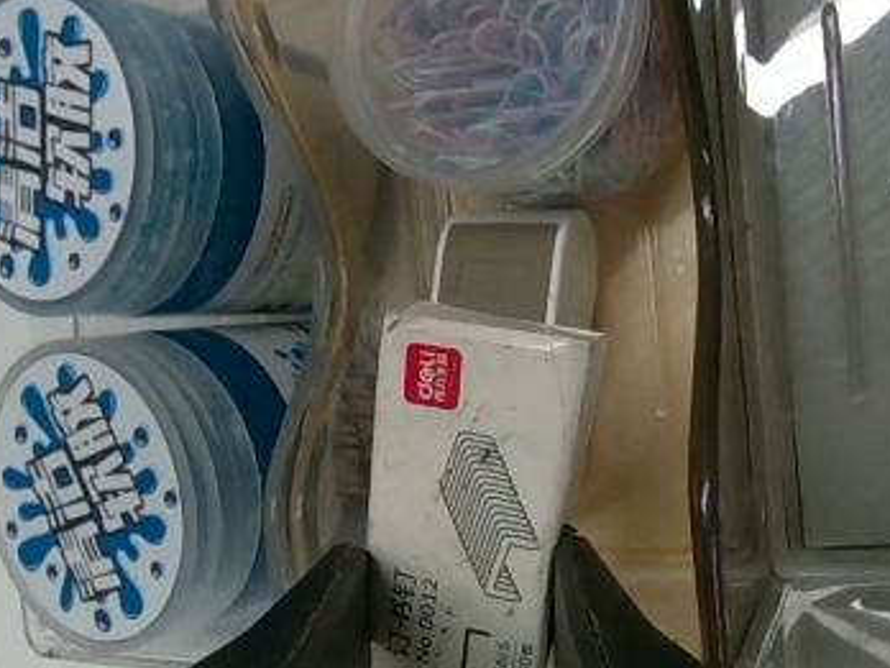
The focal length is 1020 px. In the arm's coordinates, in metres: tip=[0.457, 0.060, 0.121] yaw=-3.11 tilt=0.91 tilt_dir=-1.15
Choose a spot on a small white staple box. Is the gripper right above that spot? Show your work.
Small white staple box: pixel (482, 397)
Where the gripper would land: (465, 563)
Gap right in the picture: about 0.008 m
Gap up in the picture: about 0.024 m
Picture right, in the arm's axes = (cos(yaw), sin(yaw)) = (cos(-3.11), sin(-3.11)) = (-1.000, -0.032)
Picture up, in the arm's axes = (-sin(yaw), cos(yaw)) = (0.032, -1.000)
Move = gap right * picture right + gap up * picture up = 0.008 * (-1.000, -0.032) + 0.024 * (0.032, -1.000) = (-0.007, -0.024) m
Goal = tip + move = (0.457, 0.060) + (-0.007, -0.024) = (0.450, 0.036) m
Distance to move = sqrt((-0.007)^2 + (-0.024)^2) = 0.025 m
Lined up (within 0.02 m)? 0.025 >= 0.02, so no
